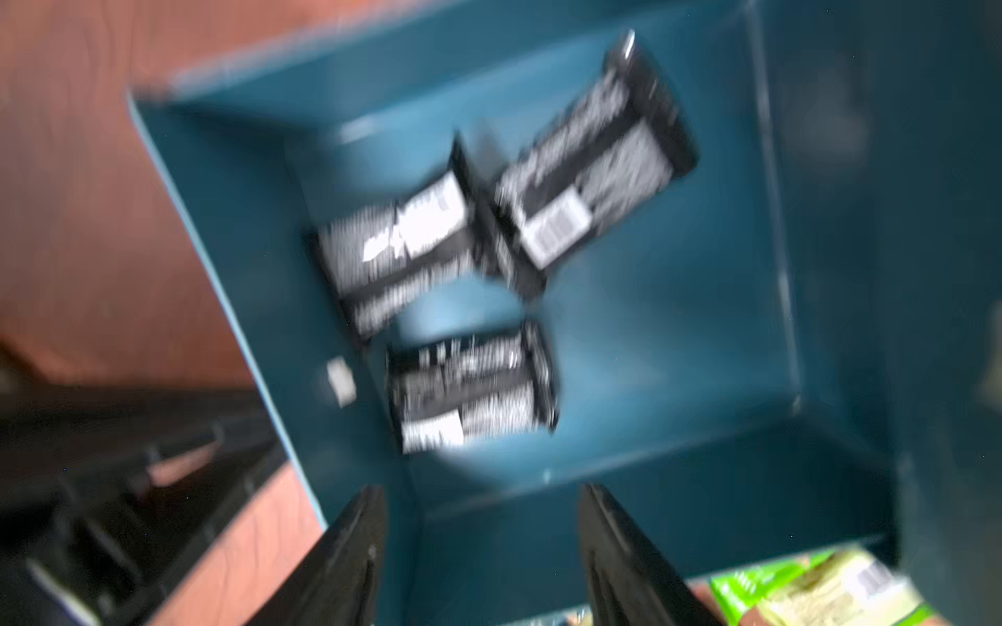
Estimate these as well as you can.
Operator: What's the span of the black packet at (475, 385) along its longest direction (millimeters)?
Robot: It's about 75 millimeters long.
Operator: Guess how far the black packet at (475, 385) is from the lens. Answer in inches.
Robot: 6.0 inches from the camera.
